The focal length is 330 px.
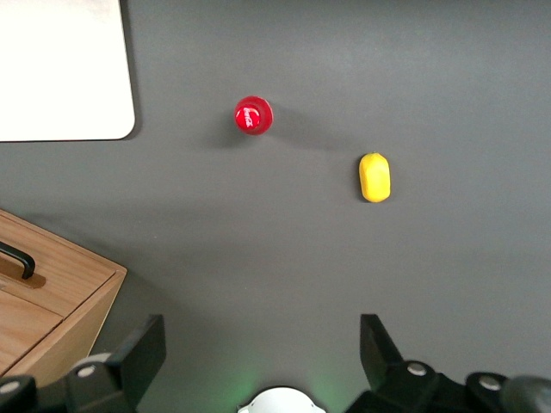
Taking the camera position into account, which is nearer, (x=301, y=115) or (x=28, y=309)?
(x=28, y=309)

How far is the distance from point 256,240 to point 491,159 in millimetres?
428

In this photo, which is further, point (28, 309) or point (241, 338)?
point (241, 338)

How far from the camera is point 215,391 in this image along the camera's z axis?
693mm

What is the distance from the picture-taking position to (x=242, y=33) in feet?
1.643

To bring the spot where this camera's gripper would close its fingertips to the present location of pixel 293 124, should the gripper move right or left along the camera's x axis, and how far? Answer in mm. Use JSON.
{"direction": "right", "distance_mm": 32}

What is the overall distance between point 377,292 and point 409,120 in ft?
1.047

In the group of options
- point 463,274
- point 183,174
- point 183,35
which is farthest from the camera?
point 463,274

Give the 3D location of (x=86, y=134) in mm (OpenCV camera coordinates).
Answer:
(-316, -119, 539)

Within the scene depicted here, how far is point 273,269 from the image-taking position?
61.5 cm

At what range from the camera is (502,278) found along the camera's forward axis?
626 millimetres

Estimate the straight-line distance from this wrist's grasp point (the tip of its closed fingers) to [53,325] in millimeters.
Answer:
404

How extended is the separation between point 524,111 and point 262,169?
1.450 ft

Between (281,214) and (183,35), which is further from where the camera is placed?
(281,214)

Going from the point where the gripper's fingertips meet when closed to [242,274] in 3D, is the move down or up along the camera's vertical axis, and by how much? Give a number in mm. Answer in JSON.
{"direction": "down", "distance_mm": 73}

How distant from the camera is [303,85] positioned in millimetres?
523

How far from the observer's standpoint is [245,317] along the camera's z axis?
0.643 m

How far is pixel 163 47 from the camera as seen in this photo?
0.505 m

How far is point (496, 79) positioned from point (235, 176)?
0.449m

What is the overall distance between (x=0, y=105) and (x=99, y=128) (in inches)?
6.19

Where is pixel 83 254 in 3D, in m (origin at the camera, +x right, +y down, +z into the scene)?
(-0.345, 0.084, 0.581)

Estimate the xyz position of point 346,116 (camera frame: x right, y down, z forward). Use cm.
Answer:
(10.9, -14.7, 53.8)

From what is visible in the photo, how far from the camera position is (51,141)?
1.786 ft

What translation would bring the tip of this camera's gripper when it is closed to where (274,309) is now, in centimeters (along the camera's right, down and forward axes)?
(0.0, 14.4, 48.4)

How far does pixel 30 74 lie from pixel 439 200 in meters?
0.701

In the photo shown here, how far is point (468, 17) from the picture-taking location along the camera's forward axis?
49.8 centimetres

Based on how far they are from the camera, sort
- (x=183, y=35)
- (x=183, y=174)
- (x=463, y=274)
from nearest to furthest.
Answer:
(x=183, y=35) < (x=183, y=174) < (x=463, y=274)
